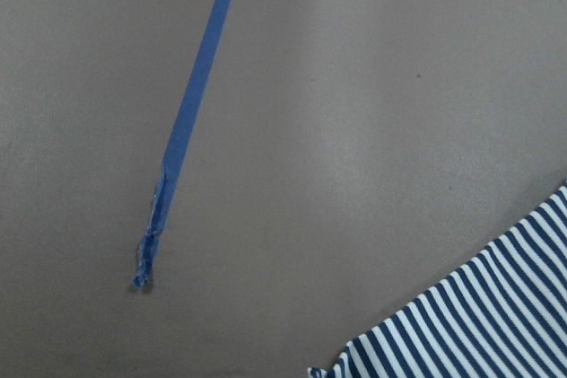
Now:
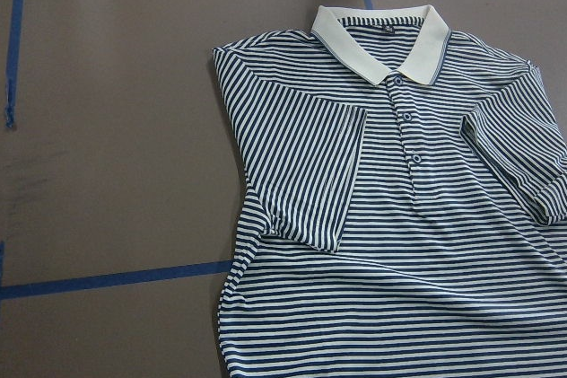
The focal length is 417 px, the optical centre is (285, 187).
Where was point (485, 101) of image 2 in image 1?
out of view
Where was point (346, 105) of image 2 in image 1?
out of view
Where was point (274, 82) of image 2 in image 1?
out of view
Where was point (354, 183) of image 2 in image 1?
out of view
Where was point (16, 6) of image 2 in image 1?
[207, 41]
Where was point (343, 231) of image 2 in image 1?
out of view
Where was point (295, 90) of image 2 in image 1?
out of view
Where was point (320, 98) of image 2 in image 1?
out of view
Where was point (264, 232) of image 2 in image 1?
out of view
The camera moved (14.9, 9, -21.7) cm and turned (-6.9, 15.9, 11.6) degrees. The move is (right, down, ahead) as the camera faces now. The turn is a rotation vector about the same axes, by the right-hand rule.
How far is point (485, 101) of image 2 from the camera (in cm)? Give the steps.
Same point in image 1: out of view, so can't triangulate
Depth ≈ 50.5 cm
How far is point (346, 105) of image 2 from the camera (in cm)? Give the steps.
Same point in image 1: out of view, so can't triangulate
Depth ≈ 46.4 cm
